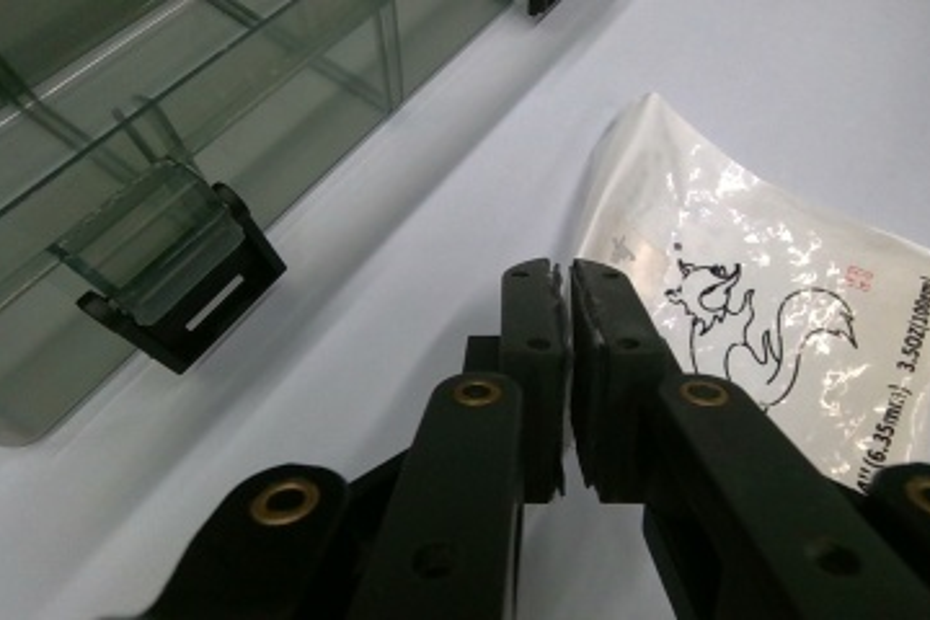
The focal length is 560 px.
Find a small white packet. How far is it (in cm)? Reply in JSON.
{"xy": [804, 306], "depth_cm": 12.2}
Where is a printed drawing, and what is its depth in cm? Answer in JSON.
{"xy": [768, 342], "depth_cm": 11.7}
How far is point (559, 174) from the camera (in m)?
0.130
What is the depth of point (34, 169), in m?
0.114
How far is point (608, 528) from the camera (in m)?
0.100
